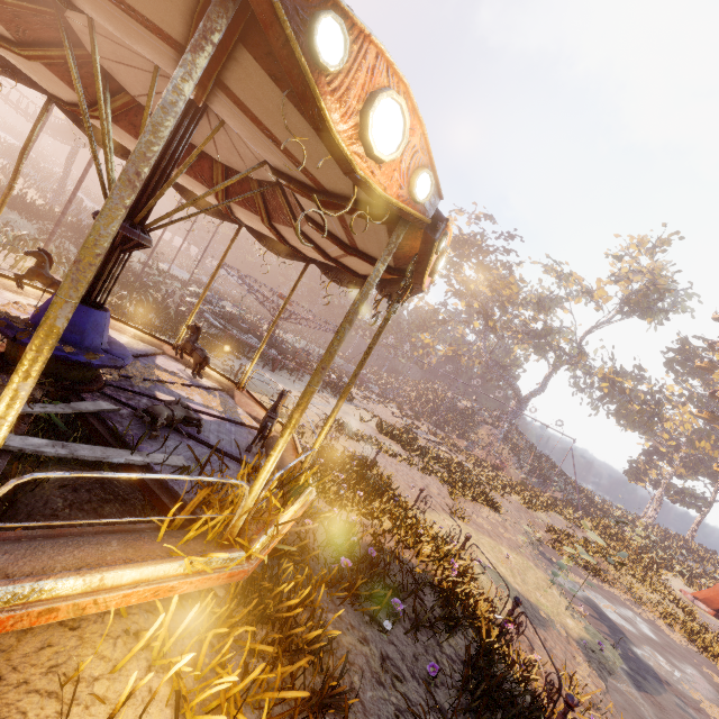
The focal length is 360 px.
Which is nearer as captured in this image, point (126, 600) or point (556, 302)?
point (126, 600)

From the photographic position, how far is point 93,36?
3527 millimetres

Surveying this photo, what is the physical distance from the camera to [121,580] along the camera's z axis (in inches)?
95.3

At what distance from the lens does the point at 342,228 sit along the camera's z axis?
4363mm

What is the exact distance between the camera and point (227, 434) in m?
5.89

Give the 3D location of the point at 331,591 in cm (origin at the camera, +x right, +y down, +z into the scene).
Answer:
(-38, 318, 493)

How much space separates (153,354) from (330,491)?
16.7 ft

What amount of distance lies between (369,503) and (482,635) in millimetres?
3210

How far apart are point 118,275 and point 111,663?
4.38m

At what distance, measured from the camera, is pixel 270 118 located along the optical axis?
275cm

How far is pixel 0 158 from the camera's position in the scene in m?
28.9

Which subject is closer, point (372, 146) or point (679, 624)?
point (372, 146)

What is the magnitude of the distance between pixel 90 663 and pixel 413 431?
90.0 ft

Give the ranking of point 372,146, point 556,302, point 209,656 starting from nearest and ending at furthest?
1. point 372,146
2. point 209,656
3. point 556,302

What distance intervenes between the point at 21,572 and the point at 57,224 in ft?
53.2

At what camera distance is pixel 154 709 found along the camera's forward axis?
2266 mm

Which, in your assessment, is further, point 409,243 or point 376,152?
point 409,243

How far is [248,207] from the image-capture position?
6711 mm

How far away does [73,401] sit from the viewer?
175 inches

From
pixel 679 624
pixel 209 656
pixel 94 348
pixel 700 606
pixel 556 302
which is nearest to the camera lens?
pixel 209 656

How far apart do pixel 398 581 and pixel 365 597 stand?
1.01 meters

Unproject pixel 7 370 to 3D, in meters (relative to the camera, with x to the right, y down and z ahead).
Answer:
(-4.17, 0.13, 4.26)

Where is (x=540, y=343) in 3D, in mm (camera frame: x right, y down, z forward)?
(24257, -2178, 48062)
